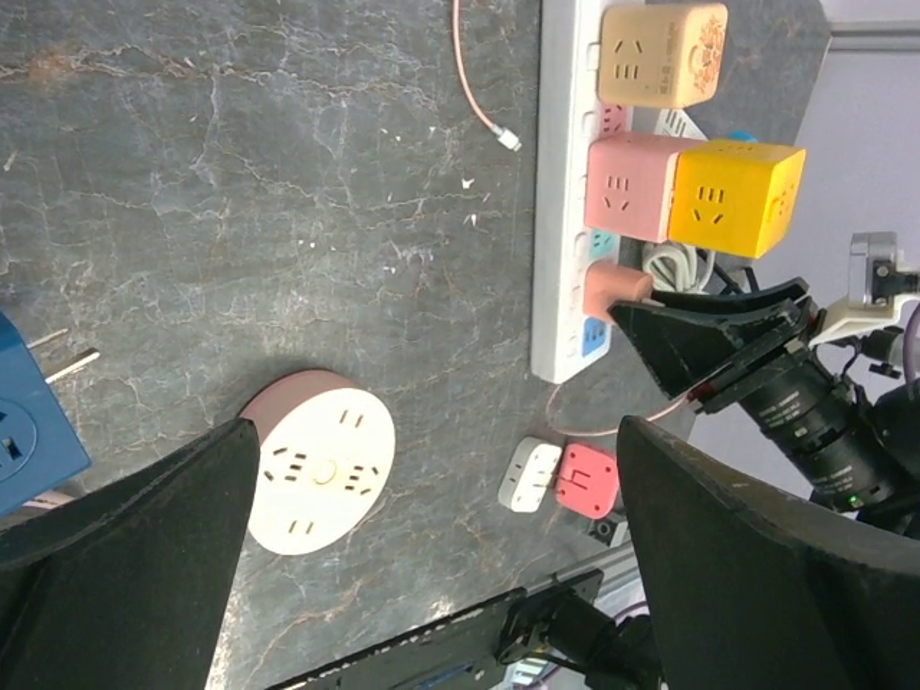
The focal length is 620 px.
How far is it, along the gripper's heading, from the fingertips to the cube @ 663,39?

The axial distance from the jaws to the cube @ 663,39 is 279 mm.

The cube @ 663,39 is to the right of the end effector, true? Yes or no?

Yes

